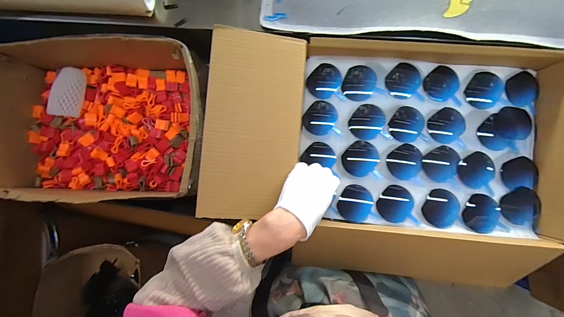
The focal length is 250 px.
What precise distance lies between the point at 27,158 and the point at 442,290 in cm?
166.7

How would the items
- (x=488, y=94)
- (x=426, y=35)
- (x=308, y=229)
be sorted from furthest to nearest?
1. (x=488, y=94)
2. (x=426, y=35)
3. (x=308, y=229)

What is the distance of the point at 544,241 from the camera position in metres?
0.389

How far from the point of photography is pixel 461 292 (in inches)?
47.42

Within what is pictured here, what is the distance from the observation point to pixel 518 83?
430 millimetres

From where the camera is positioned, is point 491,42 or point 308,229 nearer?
point 308,229

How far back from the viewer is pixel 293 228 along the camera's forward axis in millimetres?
322

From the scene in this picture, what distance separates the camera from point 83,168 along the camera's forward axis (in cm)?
51.9

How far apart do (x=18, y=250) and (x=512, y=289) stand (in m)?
1.907

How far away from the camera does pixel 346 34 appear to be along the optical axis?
0.408m

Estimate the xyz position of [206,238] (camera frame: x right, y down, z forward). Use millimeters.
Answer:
(-99, 105, 322)

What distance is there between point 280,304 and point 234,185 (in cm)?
19.8

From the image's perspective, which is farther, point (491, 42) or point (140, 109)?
point (140, 109)

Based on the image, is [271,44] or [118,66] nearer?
[271,44]

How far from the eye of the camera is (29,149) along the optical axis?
571 mm

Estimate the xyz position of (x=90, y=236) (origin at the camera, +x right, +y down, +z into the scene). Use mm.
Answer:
(-718, 294, 924)

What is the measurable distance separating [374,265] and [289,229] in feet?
0.967

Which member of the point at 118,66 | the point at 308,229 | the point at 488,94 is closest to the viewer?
the point at 308,229

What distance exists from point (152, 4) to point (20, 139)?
42.6 cm

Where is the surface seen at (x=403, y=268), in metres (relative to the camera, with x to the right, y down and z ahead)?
(0.253, 0.229, 0.510)

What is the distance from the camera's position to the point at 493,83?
427 millimetres

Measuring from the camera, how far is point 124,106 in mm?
533

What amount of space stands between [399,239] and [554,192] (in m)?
0.252
